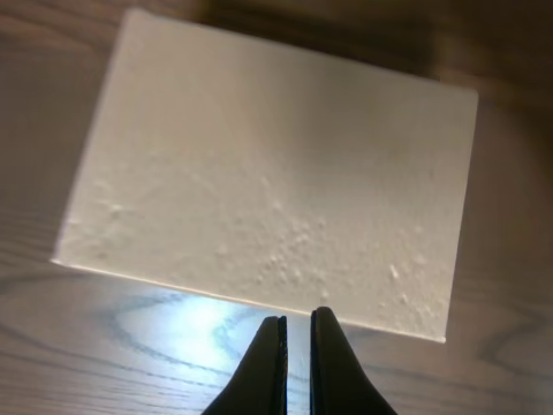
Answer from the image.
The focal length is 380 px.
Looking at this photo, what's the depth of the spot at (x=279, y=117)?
20.1 cm
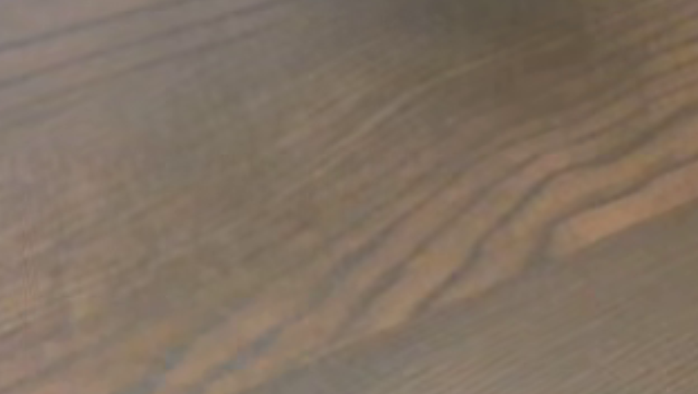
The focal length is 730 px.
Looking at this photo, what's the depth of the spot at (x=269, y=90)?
43.4 cm
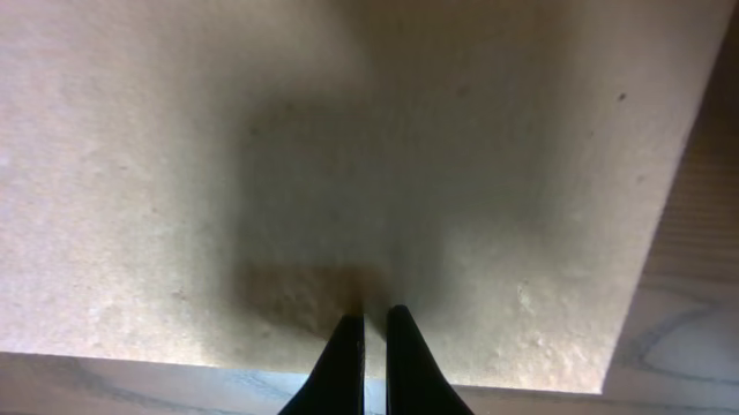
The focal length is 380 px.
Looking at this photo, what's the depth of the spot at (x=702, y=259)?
12.7 cm
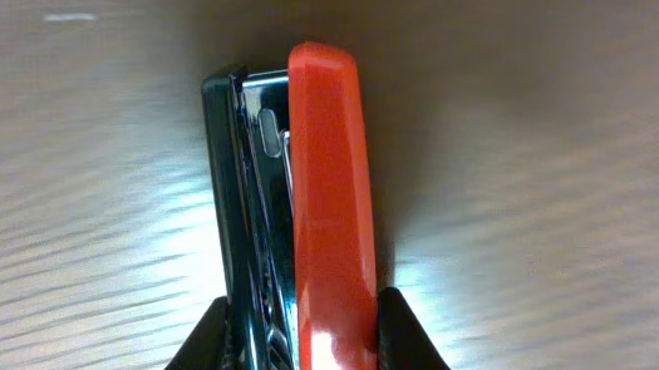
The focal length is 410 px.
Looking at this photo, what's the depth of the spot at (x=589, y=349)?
11.1 cm
